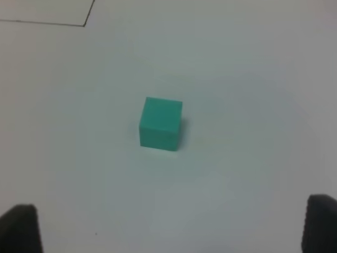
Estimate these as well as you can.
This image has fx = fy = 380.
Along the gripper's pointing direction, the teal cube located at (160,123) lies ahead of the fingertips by 26.1cm.
